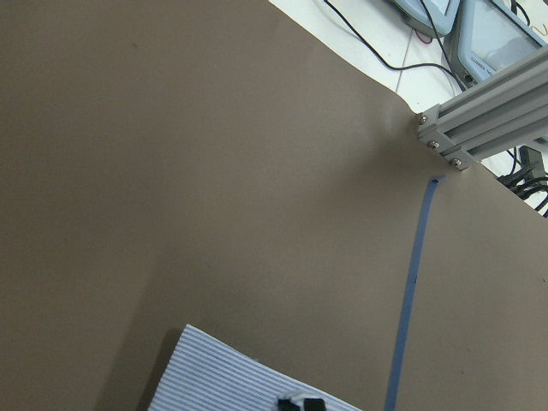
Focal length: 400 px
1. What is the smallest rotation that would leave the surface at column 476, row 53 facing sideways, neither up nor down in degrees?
90
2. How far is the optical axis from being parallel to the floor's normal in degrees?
33
